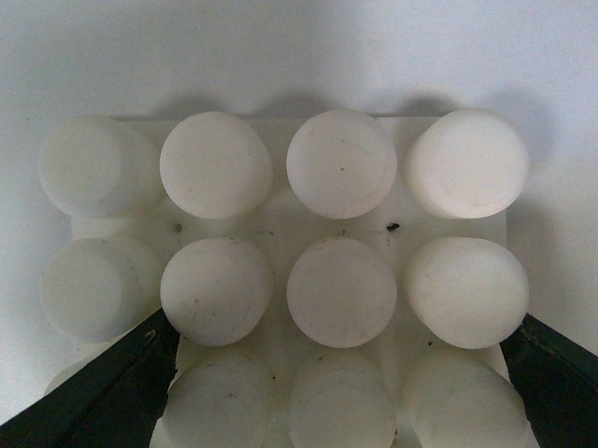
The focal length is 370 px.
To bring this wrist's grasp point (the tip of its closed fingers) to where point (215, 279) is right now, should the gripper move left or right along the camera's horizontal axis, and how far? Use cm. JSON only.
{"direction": "left", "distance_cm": 2.6}

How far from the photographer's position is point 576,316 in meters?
0.10

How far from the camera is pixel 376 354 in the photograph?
9.8cm

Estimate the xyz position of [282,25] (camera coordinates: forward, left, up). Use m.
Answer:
(0.106, 0.005, 0.058)

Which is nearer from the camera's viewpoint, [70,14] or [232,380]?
[232,380]

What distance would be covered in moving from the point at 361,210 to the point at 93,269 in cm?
6.3

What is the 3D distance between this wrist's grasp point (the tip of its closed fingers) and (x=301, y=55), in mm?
72

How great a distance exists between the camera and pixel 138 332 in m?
0.08

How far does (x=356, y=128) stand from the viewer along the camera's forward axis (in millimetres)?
81

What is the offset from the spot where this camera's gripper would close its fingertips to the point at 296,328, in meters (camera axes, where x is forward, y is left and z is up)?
(-0.002, 0.009, -0.004)

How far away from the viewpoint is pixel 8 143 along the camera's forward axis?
11.3cm

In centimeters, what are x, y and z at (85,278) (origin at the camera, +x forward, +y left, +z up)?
(8.5, 4.9, -1.2)

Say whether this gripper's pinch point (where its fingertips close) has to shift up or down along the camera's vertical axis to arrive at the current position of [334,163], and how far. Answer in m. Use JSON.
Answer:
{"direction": "up", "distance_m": 0.036}

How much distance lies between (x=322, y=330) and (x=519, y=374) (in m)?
0.05

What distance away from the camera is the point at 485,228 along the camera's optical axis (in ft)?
0.32

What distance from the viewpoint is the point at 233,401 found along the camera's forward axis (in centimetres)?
8.3

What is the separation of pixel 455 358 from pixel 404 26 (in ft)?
0.29

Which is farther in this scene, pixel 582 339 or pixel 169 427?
pixel 582 339

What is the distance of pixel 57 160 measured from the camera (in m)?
0.08

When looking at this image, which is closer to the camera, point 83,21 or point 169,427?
point 169,427

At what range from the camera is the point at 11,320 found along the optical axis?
115 millimetres

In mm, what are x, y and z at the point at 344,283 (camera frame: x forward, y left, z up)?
(82, -10, -12)

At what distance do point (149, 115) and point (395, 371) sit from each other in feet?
0.33

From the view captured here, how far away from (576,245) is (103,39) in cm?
14.9
